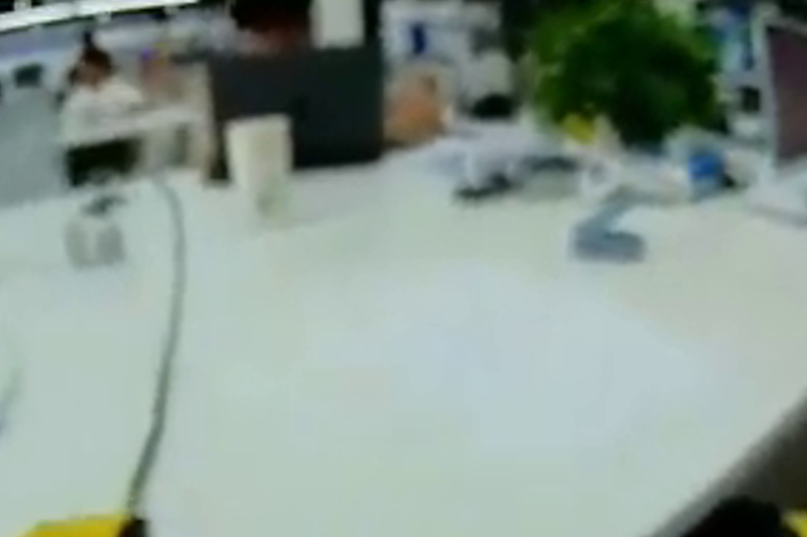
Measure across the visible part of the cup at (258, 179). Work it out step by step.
Real size: about 12.2 cm
Edge pixels: (258, 117), (258, 217)
Size in the image = 217 - 117 = 100 px
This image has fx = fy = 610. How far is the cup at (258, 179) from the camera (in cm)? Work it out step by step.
Depth = focal length * real size / size in the image = 610 * 12.2 / 100 = 74.4 cm
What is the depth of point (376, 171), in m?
1.057
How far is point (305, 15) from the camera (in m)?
1.320
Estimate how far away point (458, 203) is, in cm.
81.6
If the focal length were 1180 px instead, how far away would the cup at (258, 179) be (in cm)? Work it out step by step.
Depth = focal length * real size / size in the image = 1180 * 12.2 / 100 = 144.0 cm
